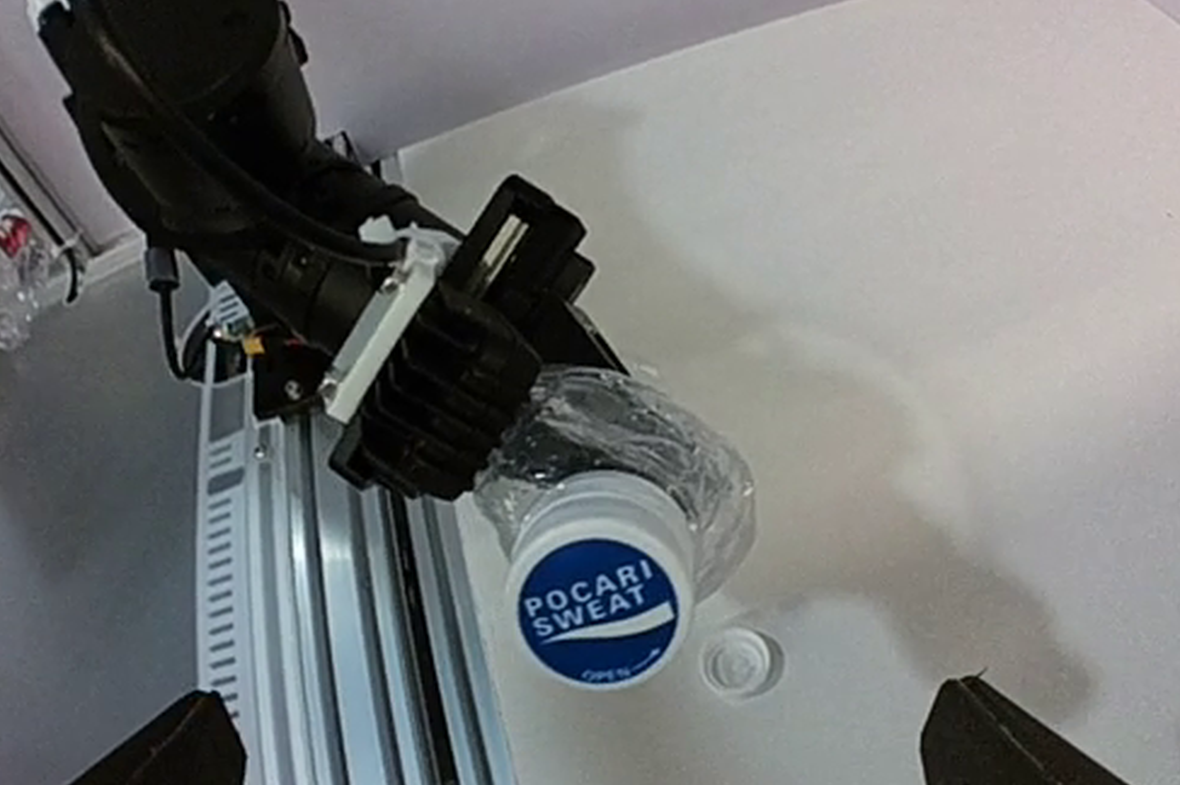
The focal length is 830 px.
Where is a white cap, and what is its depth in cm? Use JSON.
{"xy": [740, 665], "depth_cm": 35.2}
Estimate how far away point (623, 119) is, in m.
0.65
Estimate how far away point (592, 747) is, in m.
0.34
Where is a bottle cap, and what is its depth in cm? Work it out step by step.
Position in the image: (599, 585)
Edge pixels: (507, 581), (691, 581)
Apparent size = 691 - 507 = 184 px
Real size: about 2.7 cm
Distance = focal length * real size / apparent size = 830 * 2.7 / 184 = 12.2 cm
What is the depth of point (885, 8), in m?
0.67
